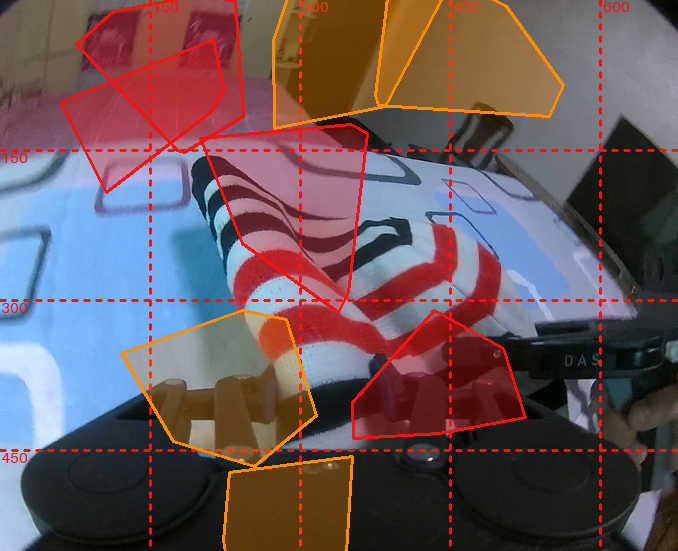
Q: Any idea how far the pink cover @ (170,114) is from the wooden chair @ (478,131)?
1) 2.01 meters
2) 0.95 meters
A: 1
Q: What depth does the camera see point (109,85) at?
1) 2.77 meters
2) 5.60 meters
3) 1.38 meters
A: 3
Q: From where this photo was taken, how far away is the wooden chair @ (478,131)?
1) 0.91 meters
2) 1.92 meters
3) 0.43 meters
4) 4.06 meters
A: 2
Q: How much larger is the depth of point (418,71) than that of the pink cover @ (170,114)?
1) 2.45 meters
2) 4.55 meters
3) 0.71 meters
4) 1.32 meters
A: 4
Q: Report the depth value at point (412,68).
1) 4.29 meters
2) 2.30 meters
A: 2
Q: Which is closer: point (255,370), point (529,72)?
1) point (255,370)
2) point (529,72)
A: 1
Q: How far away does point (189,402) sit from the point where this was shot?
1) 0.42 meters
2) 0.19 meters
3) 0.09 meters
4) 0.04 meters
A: 3
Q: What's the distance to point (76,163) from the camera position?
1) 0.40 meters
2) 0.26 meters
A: 2
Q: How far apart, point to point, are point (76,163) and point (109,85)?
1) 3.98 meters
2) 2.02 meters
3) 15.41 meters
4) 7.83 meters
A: 2
